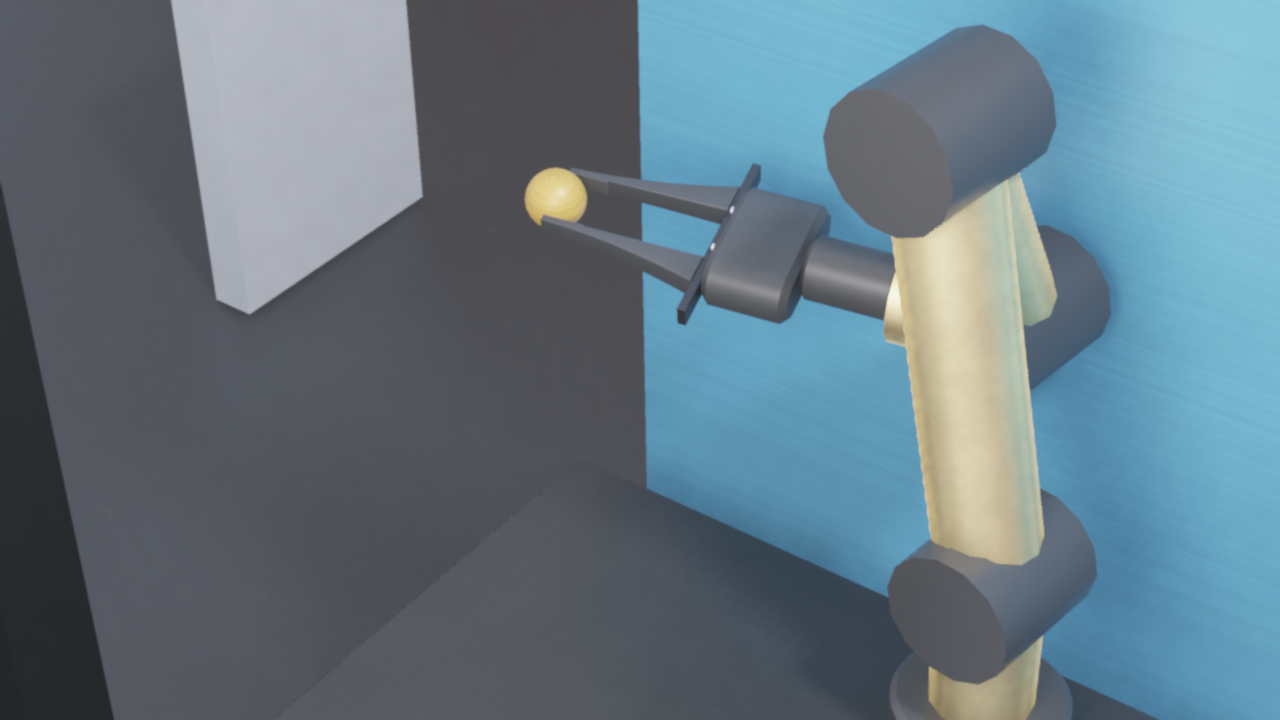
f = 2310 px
depth order the surface at (1083, 560) vs the surface at (178, 214) - farther: the surface at (178, 214)
distance the surface at (1083, 560) to the ball @ (556, 195): 0.40 metres
closer to viewer the surface at (904, 699) vs the surface at (762, 538): the surface at (904, 699)
the ball @ (556, 195) camera range: 1.48 metres
distance the surface at (178, 214) to the surface at (1065, 210): 2.33 metres
the surface at (1065, 210) distance to camera: 1.43 metres
viewer distance to the surface at (505, 565): 1.59 metres
